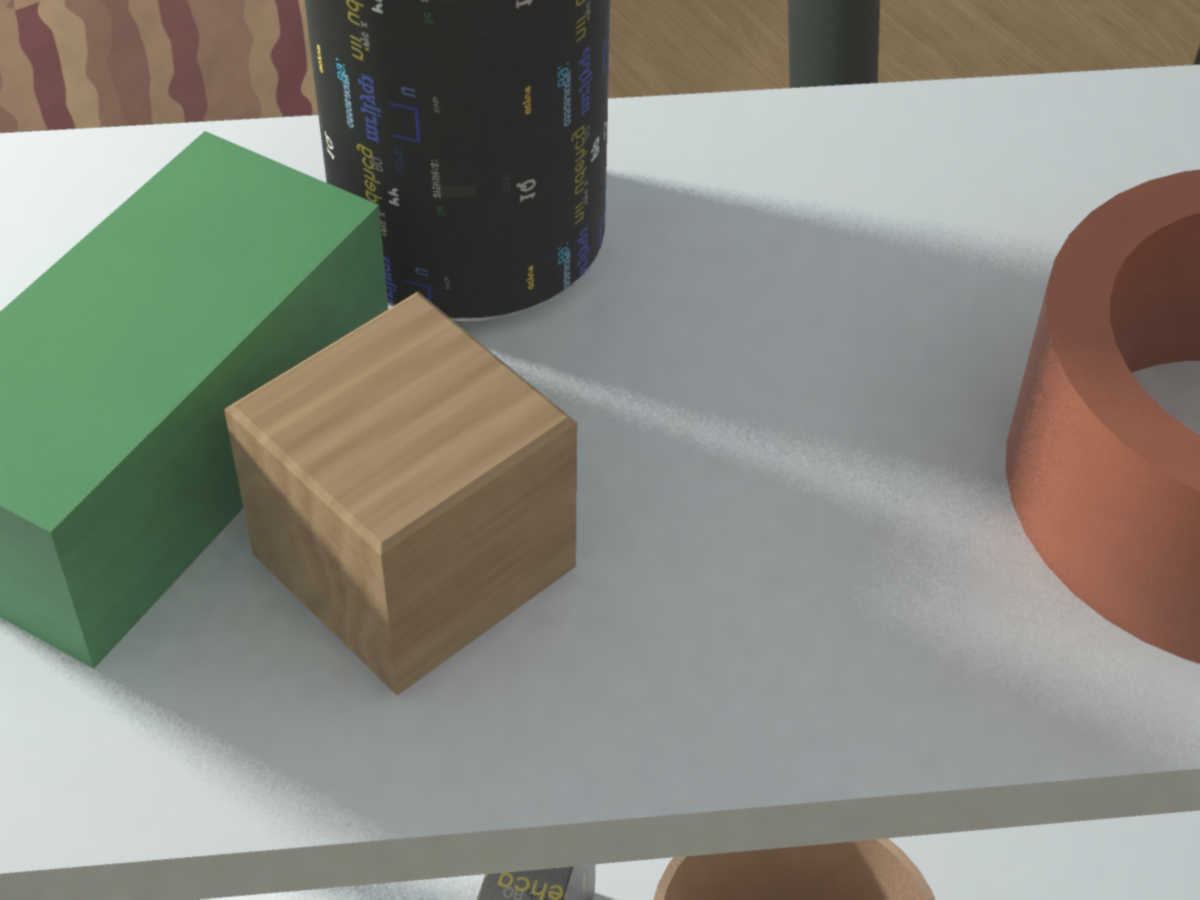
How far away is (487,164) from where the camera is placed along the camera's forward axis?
0.418 m

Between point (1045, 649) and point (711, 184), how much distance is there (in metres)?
0.155

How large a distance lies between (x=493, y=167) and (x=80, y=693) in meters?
0.139

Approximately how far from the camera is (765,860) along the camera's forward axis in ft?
2.034

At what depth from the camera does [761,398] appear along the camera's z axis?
0.444m

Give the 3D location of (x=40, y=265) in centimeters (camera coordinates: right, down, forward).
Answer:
(-13.4, -4.4, 46.9)

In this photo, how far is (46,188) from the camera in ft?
1.598

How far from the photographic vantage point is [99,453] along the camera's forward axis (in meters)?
0.372

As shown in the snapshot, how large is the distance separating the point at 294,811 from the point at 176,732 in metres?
0.030

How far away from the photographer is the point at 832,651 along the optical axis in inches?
15.69

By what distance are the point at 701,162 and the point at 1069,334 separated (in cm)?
13.5

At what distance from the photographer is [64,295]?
40.0 cm

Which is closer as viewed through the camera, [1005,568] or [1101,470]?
[1101,470]

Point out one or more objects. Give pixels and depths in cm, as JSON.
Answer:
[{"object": "block", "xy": [160, 378], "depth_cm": 38.5}]

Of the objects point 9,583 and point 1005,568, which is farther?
point 1005,568

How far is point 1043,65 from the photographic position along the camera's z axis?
2.875 metres

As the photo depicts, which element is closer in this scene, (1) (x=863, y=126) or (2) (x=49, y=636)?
(2) (x=49, y=636)

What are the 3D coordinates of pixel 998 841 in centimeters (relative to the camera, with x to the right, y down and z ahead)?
(14.4, 14.1, 70.6)
